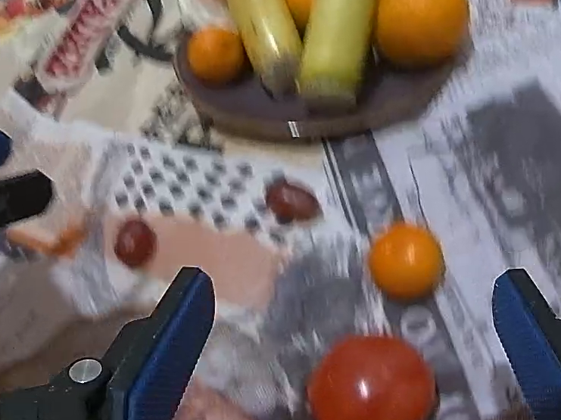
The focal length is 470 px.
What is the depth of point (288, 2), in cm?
29.6
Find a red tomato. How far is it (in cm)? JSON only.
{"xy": [370, 392], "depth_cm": 15.0}
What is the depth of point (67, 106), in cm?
32.4
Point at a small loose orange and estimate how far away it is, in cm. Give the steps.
Location: (406, 262)
Opposite edges: (396, 223), (415, 299)
Span in pixels = sqrt((415 - 396)^2 + (299 - 223)^2) = 78 px
True span ≈ 3.5 cm
Distance from the camera = focal length * true span / span in pixels = 470 * 3.5 / 78 = 21.1 cm
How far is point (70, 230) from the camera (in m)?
0.245
